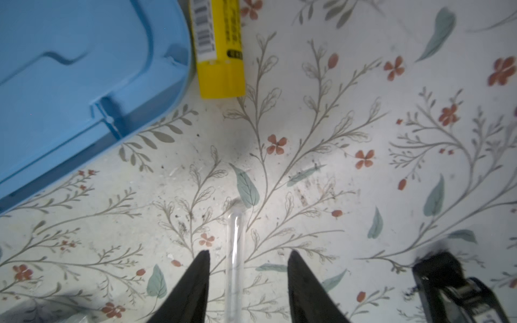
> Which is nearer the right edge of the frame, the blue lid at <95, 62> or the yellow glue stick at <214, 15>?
the yellow glue stick
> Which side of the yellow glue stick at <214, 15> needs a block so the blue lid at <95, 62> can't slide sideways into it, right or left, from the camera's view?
left
